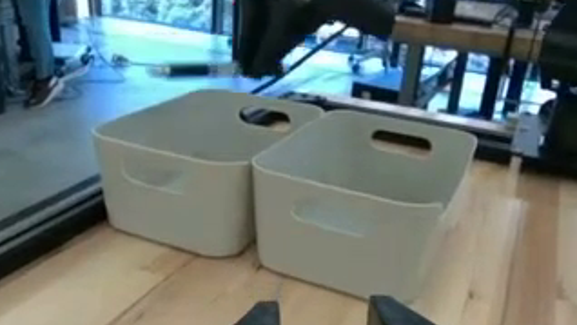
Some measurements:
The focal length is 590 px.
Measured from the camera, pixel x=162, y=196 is 44 cm away.
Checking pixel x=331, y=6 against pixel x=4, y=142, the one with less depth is pixel x=331, y=6.
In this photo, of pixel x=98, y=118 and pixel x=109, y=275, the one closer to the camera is pixel x=109, y=275.
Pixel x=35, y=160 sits 291 cm from the camera.
